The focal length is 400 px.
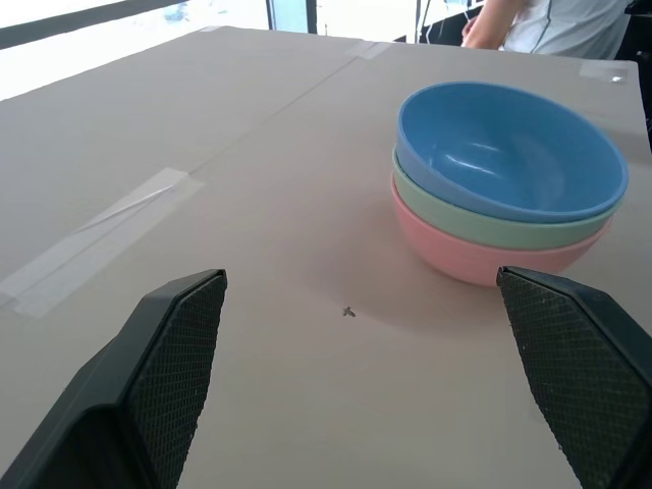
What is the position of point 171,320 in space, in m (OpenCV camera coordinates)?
(-0.028, 0.013, 0.071)

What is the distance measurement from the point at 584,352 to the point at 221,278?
0.08 meters

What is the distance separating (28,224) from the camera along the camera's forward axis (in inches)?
13.82

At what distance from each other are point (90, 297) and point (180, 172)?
0.17 metres

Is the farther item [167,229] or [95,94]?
[95,94]

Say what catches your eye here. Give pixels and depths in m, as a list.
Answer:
- green bowl (489,223): 0.210 m
- person (540,22): 0.887 m
- pink bowl (464,256): 0.234 m

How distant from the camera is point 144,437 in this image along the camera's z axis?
61 mm

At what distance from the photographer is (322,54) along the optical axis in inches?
26.39

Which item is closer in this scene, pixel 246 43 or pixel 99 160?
pixel 99 160

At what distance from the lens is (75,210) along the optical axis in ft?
1.19

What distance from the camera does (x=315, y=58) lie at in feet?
2.16

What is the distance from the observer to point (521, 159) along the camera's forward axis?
29.8cm

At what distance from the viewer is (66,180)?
40.4 centimetres

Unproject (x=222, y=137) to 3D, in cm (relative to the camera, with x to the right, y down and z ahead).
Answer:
(-11.9, -12.7, 45.7)

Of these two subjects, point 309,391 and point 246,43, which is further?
point 246,43

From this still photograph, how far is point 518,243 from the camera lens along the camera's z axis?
0.701 ft

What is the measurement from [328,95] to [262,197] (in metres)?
0.24

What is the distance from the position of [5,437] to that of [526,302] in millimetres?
263
